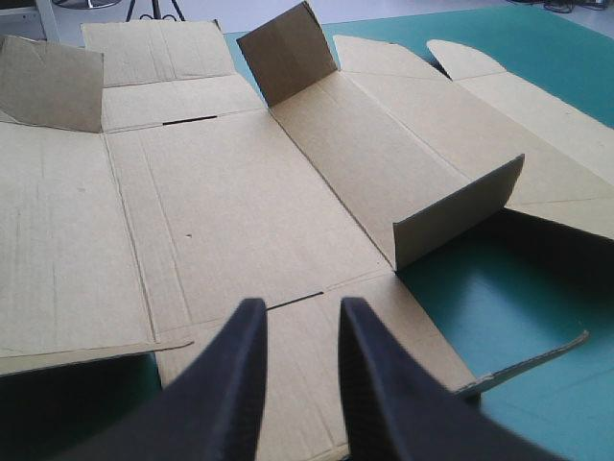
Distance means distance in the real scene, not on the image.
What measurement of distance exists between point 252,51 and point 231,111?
76 mm

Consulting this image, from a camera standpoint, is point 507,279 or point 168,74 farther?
point 168,74

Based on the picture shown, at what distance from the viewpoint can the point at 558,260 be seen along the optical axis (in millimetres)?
372

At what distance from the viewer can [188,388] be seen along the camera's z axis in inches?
3.04

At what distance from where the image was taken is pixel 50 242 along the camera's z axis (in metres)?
0.363

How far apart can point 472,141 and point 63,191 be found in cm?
39.4

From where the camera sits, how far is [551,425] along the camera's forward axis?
0.891ft

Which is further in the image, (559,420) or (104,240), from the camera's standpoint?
(104,240)

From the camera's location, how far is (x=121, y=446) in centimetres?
6.1

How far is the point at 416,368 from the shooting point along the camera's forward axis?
0.278 feet

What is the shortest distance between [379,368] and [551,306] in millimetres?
304

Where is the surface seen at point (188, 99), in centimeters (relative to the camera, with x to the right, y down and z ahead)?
(-13.5, -12.6, 56.0)

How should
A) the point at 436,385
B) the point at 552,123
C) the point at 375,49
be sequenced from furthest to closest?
the point at 375,49 → the point at 552,123 → the point at 436,385

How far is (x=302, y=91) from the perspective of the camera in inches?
22.42

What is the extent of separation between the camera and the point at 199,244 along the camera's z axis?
1.220ft

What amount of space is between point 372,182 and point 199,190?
0.524ft

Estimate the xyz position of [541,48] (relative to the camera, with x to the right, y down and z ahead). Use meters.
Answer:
(0.359, -0.239, 0.722)

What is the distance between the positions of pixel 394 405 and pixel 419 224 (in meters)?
0.240

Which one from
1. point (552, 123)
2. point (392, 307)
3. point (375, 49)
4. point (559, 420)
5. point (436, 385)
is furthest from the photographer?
point (375, 49)

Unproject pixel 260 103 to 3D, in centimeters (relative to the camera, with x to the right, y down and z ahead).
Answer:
(-5.1, -12.3, 56.2)

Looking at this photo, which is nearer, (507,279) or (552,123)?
(507,279)

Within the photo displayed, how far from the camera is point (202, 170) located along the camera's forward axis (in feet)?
1.481

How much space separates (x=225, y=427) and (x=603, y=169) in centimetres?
51.0
